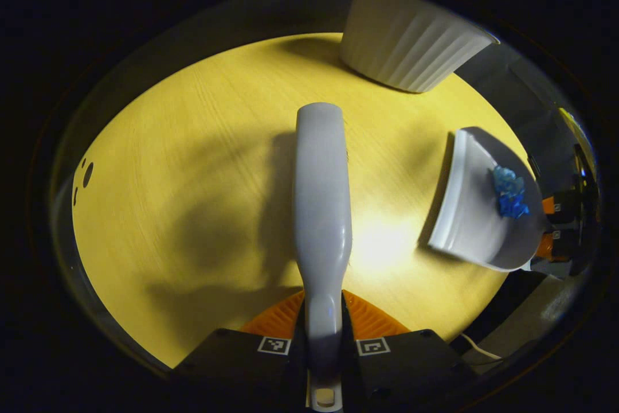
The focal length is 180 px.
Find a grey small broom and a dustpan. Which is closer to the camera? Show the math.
Grey small broom: pixel (321, 195), depth ≈ 9.8 cm
Dustpan: pixel (472, 212), depth ≈ 17.4 cm
Comparison: 9.8 < 17.4
Answer: grey small broom
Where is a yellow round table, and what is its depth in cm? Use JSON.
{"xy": [188, 189], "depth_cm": 12.8}
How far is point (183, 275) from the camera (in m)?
0.117
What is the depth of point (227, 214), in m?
0.132
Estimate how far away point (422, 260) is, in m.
0.156
